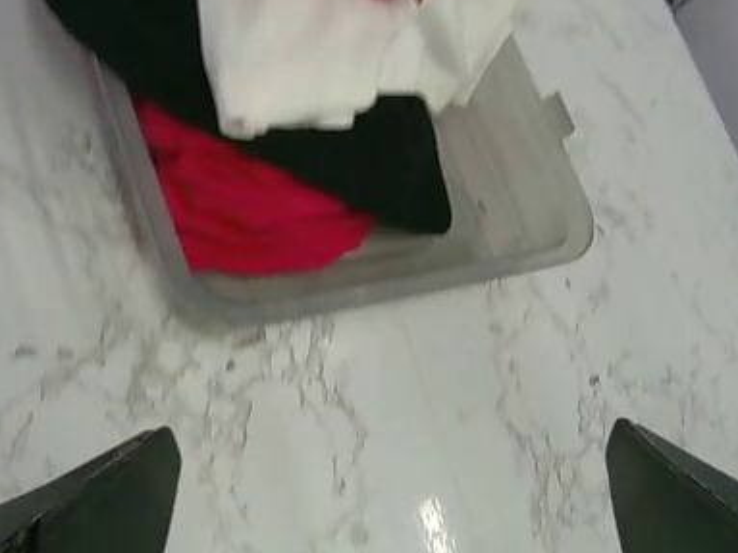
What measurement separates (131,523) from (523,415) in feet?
1.46

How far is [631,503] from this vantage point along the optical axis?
12.9cm

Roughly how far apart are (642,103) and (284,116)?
0.51m

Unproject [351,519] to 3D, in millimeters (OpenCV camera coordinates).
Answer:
(-10, 145, 441)

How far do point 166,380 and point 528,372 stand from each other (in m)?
0.27

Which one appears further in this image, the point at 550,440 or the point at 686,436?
the point at 686,436

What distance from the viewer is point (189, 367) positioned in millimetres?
437

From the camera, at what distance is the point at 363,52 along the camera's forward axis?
433 millimetres

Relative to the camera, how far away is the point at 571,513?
518 millimetres

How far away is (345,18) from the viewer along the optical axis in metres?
0.42

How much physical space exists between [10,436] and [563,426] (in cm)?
36.9

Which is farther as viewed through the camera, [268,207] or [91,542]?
[268,207]

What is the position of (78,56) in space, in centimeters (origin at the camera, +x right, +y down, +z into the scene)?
(-18.4, -13.8, 49.6)

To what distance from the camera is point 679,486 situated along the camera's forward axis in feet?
0.35

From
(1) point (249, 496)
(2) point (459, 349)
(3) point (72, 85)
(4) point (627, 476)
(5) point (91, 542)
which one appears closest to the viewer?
(5) point (91, 542)

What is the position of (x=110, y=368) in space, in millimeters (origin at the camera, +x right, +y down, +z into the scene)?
(-142, 51, 416)

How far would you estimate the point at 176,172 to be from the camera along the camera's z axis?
0.43m

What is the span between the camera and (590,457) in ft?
1.80

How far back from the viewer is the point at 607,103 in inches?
30.00

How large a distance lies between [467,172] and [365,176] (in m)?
0.17

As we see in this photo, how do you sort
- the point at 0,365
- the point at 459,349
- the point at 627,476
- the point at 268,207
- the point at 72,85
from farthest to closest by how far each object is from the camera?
1. the point at 459,349
2. the point at 72,85
3. the point at 268,207
4. the point at 0,365
5. the point at 627,476

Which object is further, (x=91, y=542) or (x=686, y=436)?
(x=686, y=436)

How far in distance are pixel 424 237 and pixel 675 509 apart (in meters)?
0.46
